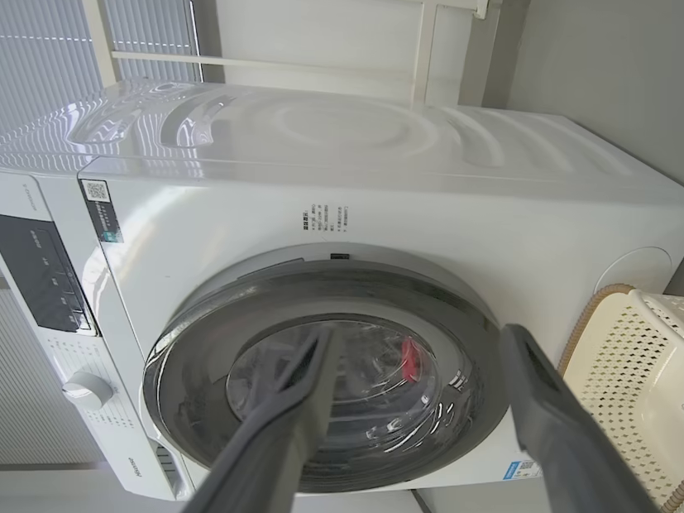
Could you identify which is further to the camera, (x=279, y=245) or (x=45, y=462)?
(x=45, y=462)

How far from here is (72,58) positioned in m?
1.397

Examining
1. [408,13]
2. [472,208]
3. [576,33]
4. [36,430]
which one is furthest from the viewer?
[36,430]

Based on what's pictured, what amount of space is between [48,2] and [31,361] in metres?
1.491

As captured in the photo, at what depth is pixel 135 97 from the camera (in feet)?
2.250

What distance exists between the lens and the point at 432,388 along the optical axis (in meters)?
0.608

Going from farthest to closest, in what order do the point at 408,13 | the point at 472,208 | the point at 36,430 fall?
the point at 36,430 → the point at 408,13 → the point at 472,208

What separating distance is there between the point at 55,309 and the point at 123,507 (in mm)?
2133

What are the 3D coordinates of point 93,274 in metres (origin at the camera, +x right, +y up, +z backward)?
(-0.266, -0.021, -0.480)

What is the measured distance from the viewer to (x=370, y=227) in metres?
0.448

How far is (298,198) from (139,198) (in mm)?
151

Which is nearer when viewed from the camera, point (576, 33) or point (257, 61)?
point (576, 33)

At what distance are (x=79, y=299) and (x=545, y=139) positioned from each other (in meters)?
0.687

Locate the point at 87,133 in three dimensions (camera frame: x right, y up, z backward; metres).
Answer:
(-0.288, 0.138, -0.524)

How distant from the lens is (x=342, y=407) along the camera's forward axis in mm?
698

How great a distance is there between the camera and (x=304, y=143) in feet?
1.763

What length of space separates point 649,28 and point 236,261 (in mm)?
700

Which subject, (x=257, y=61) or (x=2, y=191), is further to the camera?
(x=257, y=61)

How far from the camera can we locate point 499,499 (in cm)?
108.4

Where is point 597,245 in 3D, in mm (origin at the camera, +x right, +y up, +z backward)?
(309, 16, -457)

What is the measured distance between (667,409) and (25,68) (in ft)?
6.100

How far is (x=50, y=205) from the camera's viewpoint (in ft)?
1.443

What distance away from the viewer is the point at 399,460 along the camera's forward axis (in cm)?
64.4
